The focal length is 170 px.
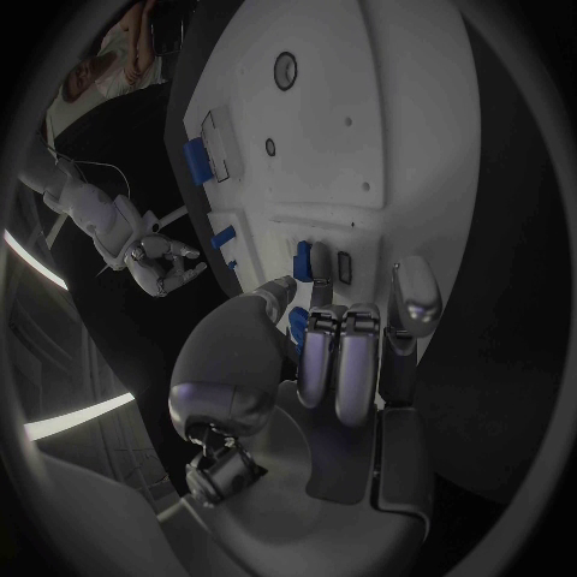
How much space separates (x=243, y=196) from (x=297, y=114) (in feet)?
0.43

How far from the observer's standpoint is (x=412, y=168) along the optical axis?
6.3cm

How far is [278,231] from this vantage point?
0.532 ft

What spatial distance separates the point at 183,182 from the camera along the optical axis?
0.42 m

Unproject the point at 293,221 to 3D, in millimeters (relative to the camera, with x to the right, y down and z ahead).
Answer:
(2, -49, 143)

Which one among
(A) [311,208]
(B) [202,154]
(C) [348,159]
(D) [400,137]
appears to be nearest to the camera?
(D) [400,137]

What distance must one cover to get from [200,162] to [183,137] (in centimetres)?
18.1

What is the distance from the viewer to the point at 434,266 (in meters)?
0.08

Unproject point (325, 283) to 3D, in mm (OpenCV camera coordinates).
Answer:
(26, -4, 128)

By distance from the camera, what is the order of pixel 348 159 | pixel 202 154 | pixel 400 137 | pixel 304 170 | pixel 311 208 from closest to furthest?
pixel 400 137 → pixel 348 159 → pixel 304 170 → pixel 311 208 → pixel 202 154

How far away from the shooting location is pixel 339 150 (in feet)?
0.26

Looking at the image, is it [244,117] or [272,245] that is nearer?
[244,117]

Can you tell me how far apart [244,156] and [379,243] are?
157mm

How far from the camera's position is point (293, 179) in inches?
4.57

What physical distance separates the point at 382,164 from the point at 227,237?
0.699 feet

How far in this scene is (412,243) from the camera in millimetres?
82

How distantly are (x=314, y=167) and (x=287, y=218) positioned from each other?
0.06m

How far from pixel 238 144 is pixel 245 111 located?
4.4 centimetres

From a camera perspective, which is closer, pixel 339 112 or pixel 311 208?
pixel 339 112

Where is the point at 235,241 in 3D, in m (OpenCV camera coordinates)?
(-0.093, -0.063, 0.252)

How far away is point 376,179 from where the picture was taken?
74mm

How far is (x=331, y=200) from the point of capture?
102mm
